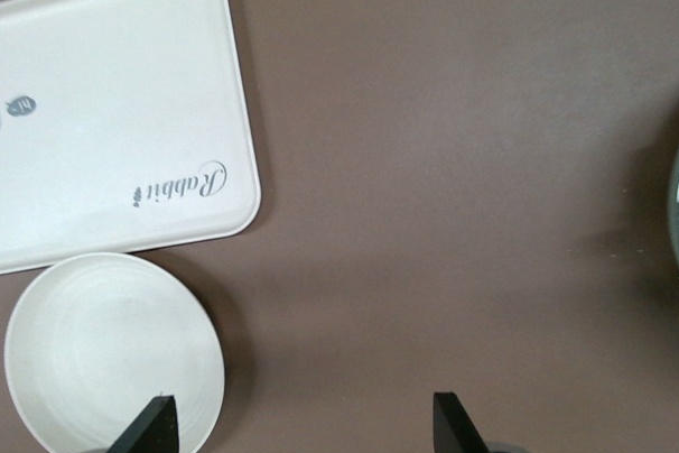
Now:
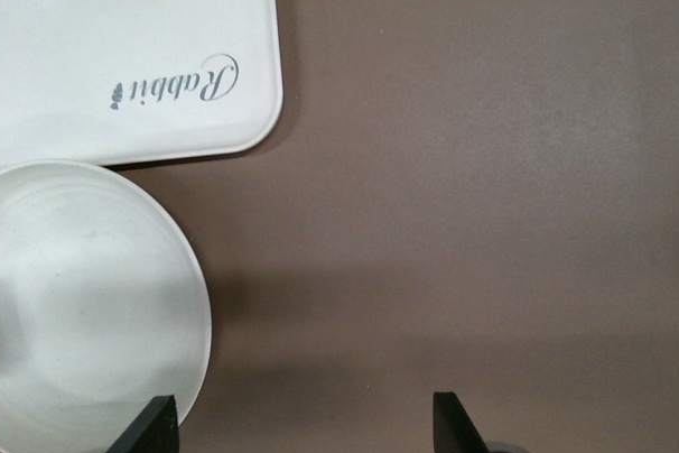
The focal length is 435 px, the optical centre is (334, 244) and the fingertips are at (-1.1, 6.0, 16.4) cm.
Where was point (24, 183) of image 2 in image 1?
[74, 268]
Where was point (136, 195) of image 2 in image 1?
[159, 274]
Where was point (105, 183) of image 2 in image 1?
[135, 265]
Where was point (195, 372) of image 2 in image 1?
[213, 401]
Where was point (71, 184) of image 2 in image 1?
[109, 266]
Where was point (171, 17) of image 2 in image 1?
[173, 135]
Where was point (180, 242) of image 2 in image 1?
[195, 304]
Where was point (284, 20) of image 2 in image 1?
[256, 134]
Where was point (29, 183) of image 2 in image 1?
[78, 268]
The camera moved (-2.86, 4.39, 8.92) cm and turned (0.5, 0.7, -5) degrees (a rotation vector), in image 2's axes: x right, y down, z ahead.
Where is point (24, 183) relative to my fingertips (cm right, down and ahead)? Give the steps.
In image 1: (74, 268)
Lens distortion: small
Without the rotation = (74, 268) rotated by (-0.5, -0.7, 5) degrees = (65, 249)
Disparity in y = 249 − 183 = 66 px
Pixels from centre = 249 − 244 = 5 px
Depth = (focal length × move down − pixels from centre × move ahead) ÷ disparity = (435 × 4.39 − 5 × 8.92) ÷ 66 = (1909.65 − 44.6) ÷ 66 = 1865.05 ÷ 66 = 28.3 cm
Right of the camera ≈ -20.4 cm
Down from the camera ≈ -4.0 cm
From the fingertips = (right, down, depth) − fingertips = (-20.4, -4.0, 28.3) − (-1.1, 6.0, 16.4) = (-19.3, -10.0, 11.9) cm
Would closing now pinch that exact spot? no
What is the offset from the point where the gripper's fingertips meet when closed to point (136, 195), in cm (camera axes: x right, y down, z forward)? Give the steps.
In image 1: (159, 274)
Lens distortion: small
Without the rotation = (159, 274) rotated by (-0.5, -0.7, 5) degrees = (151, 262)
Disparity in y = 262 − 195 = 67 px
Pixels from centre = 262 − 244 = 18 px
Depth = (focal length × move down − pixels from centre × move ahead) ÷ disparity = (435 × 4.39 − 18 × 8.92) ÷ 67 = (1909.65 − 160.56) ÷ 67 = 1749.09 ÷ 67 = 26.1 cm
Right of the camera = (x − centre x) × depth ÷ focal length = (136 − 334) × 26.1 ÷ 435 = -11.9 cm
Down from the camera = (y − centre y) × depth ÷ focal length = (195 − 244) × 26.1 ÷ 435 = -2.9 cm
From the fingertips = (right, down, depth) − fingertips = (-11.9, -2.9, 26.1) − (-1.1, 6.0, 16.4) = (-10.8, -8.9, 9.7) cm
Would closing now pinch that exact spot? no
